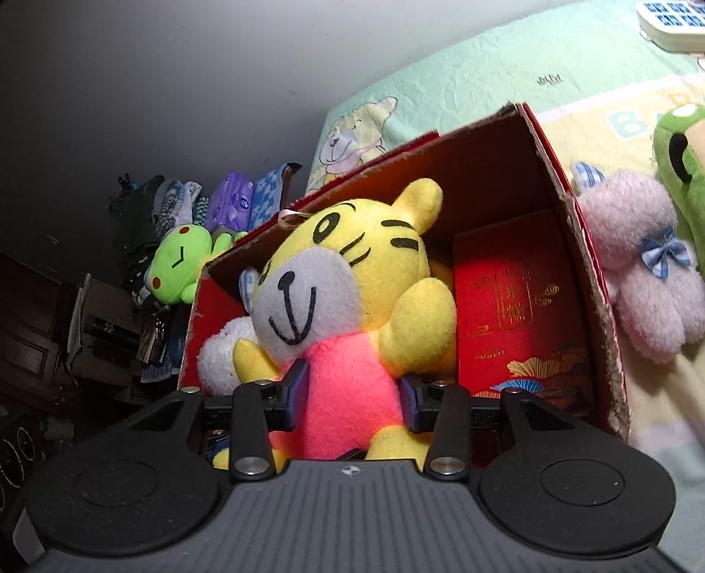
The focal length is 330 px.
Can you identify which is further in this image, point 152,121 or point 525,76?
point 152,121

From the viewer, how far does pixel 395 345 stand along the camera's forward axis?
0.430ft

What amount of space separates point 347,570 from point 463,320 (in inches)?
7.13

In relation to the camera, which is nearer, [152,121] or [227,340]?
[227,340]

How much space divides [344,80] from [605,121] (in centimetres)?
43.6

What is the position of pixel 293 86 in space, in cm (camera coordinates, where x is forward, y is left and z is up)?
(52.3, 10.8, 36.5)

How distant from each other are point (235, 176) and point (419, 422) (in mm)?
631

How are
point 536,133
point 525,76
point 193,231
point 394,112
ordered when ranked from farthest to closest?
1. point 193,231
2. point 394,112
3. point 525,76
4. point 536,133

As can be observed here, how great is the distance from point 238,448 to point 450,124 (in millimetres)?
382

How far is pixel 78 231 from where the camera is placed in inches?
40.41

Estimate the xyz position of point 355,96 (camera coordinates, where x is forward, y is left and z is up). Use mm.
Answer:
(520, -5, 335)

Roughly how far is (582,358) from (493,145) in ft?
0.399

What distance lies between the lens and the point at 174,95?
0.526 meters

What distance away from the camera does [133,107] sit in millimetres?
541

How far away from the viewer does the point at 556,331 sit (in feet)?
0.517

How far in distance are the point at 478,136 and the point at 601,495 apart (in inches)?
6.35

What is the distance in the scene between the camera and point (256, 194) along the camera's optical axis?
24.81 inches

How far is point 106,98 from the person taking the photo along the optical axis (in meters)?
0.503

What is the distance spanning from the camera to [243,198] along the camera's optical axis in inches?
23.75

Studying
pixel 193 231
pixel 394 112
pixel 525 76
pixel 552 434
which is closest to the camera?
pixel 552 434

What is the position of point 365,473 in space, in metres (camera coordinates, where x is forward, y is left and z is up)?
(0.056, -0.002, -0.035)

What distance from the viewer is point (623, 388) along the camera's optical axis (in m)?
0.069

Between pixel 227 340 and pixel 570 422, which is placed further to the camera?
pixel 227 340
